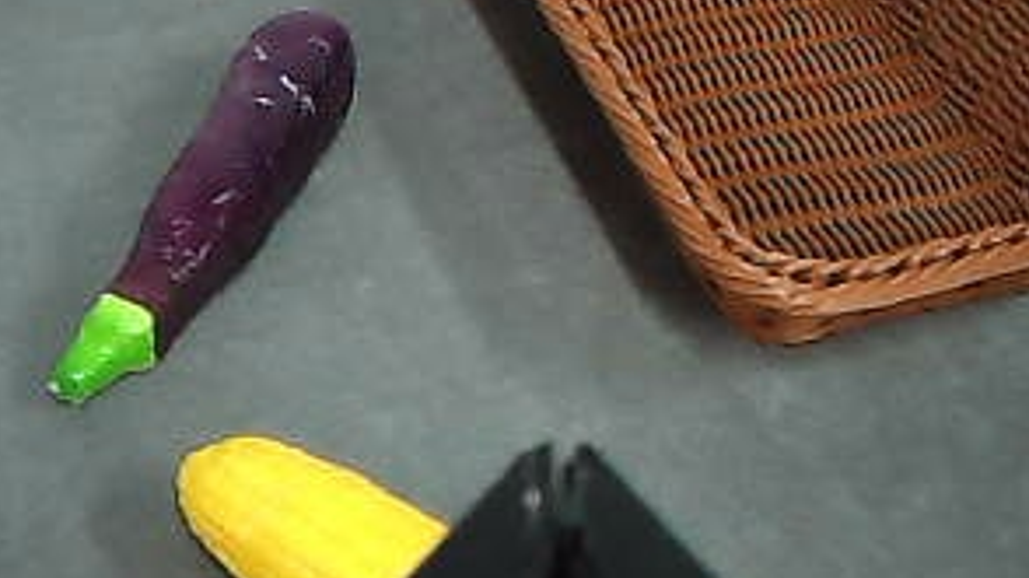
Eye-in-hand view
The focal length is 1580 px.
more distant: the yellow vegetable seen at (x=323, y=541) or the basket seen at (x=831, y=33) = the basket
required jaw opening for the eggplant seen at (x=211, y=197) = 1.4 inches
